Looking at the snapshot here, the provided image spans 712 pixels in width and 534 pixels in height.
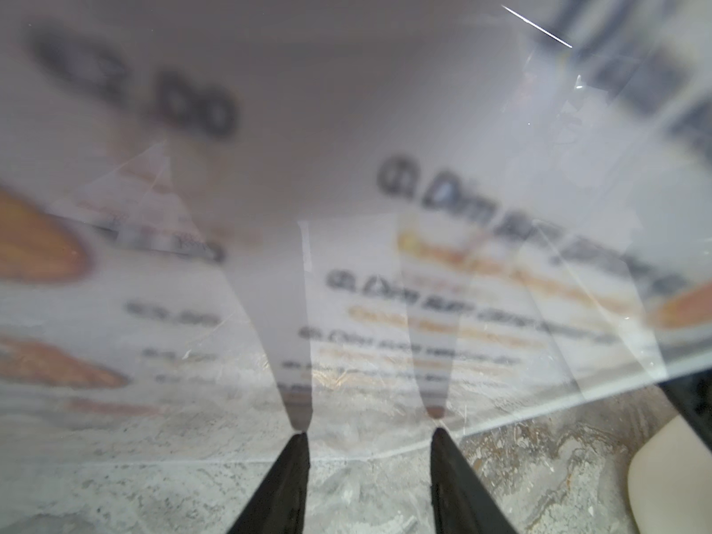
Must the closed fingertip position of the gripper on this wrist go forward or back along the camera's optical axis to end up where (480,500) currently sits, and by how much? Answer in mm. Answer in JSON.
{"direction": "back", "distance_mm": 32}

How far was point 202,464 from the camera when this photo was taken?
5.72 inches

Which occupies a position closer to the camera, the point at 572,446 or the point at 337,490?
the point at 337,490

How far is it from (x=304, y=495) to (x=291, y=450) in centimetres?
1.7

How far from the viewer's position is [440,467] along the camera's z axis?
0.253 feet

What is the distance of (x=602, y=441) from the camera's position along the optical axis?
0.241m

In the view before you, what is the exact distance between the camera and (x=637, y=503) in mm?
219

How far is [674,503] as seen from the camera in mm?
196

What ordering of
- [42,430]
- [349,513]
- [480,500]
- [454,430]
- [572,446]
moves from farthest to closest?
1. [572,446]
2. [454,430]
3. [349,513]
4. [42,430]
5. [480,500]

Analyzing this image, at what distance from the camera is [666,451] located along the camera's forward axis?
221 mm

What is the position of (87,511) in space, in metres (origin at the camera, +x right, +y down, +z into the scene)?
(-0.112, 0.096, 0.128)

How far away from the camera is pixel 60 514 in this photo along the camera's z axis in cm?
12.5

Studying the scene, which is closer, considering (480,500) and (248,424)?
(480,500)

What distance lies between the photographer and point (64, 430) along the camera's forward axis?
13.4 centimetres

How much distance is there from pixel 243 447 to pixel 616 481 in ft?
0.976

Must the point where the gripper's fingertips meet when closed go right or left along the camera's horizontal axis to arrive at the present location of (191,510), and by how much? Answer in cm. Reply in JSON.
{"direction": "left", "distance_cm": 8.0}

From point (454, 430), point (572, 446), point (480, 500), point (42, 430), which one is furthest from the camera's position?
point (572, 446)

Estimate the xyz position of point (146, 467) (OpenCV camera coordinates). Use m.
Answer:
(-0.095, 0.085, 0.138)

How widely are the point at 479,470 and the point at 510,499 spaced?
3.1cm

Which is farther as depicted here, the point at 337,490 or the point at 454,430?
the point at 454,430

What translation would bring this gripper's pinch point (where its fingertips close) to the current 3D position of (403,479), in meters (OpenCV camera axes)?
(0.024, 0.066, 0.081)

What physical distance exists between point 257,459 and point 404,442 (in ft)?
0.273

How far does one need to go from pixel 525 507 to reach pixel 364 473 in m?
0.125

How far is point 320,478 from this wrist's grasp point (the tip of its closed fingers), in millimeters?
89

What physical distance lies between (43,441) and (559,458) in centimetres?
31.0

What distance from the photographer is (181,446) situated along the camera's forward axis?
0.475 feet

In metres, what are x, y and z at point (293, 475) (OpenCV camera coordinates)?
(-0.016, 0.049, 0.075)
